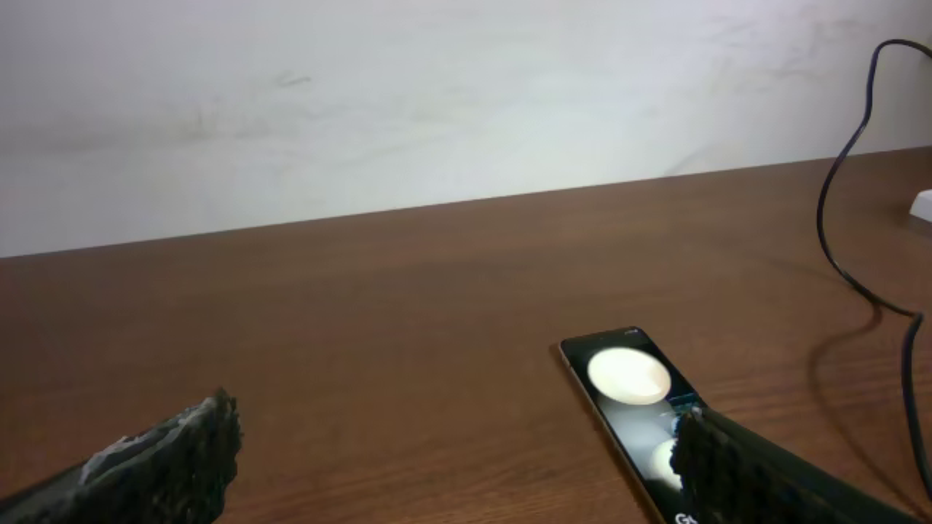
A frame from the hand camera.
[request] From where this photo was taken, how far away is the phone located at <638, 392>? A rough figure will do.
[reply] 0.32 meters
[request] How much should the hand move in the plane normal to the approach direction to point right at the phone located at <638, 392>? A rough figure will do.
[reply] 0.12 meters to the right, 0.15 meters down
